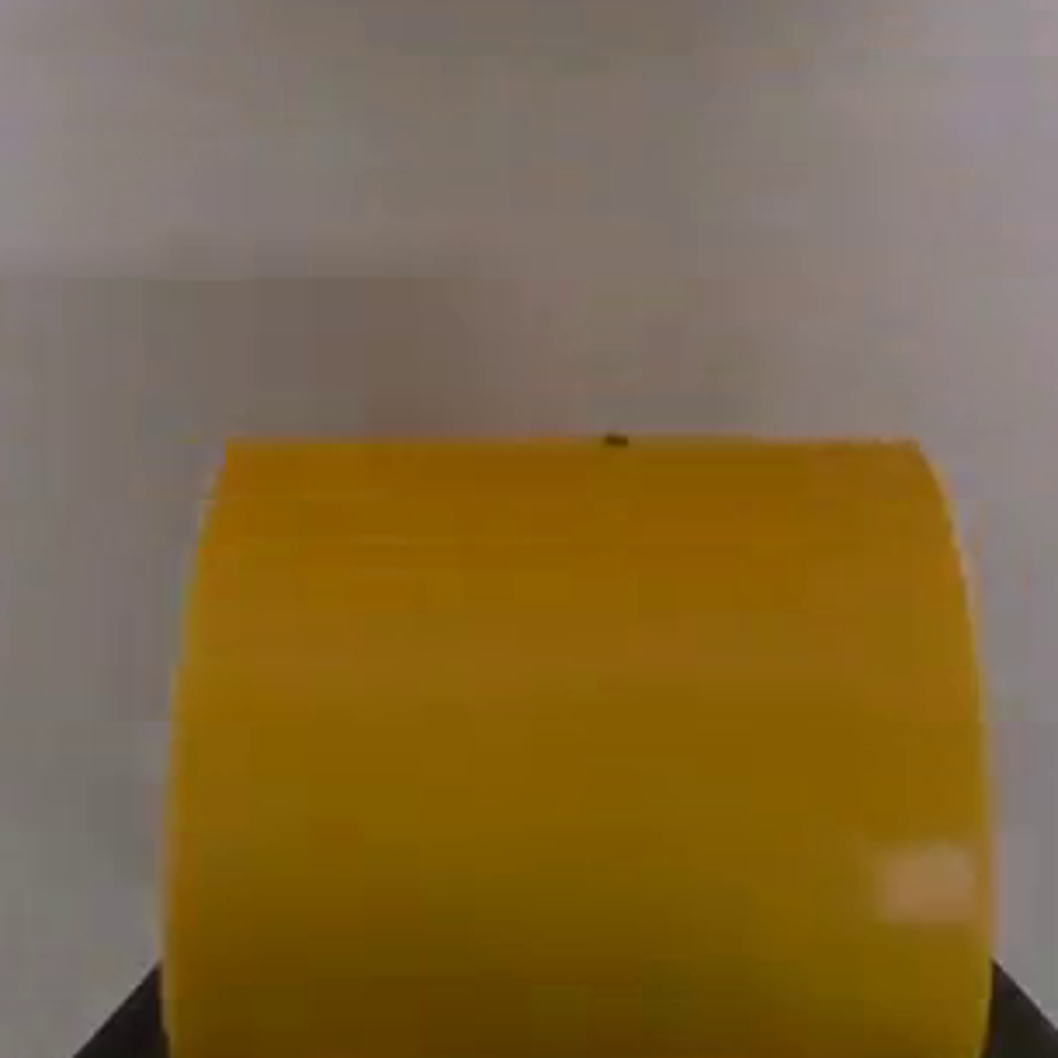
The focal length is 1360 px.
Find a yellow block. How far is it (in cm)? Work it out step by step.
Location: (584, 771)
Edges: (168, 829), (990, 829)
Size in pixels = 990 − 168 = 822 px
Real size ≈ 3.6 cm
Distance = focal length × real size / size in pixels = 1360 × 3.6 / 822 = 6.0 cm
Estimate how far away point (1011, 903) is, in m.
0.101
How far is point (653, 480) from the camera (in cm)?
6.7
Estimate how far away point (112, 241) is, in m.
0.083
